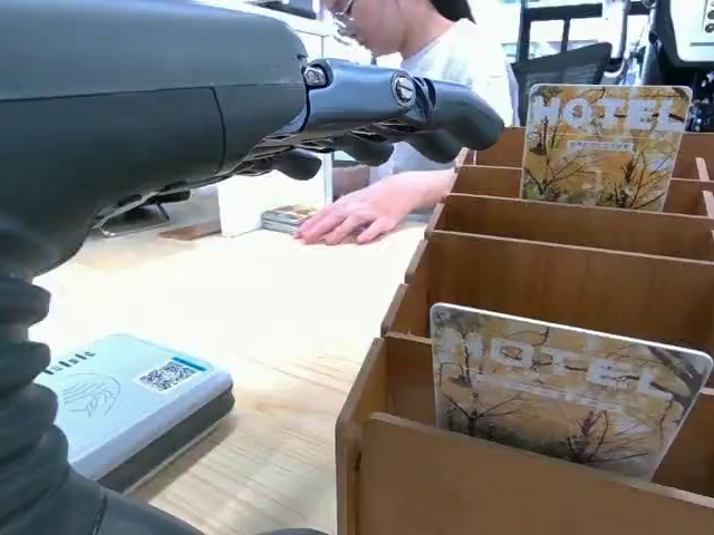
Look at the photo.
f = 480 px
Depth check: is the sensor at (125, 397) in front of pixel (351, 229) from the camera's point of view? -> yes
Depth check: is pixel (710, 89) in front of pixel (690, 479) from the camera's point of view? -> no
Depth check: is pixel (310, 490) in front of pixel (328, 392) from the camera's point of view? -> yes
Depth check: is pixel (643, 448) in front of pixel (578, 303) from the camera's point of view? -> yes
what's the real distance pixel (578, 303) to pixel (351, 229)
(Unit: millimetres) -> about 377 mm
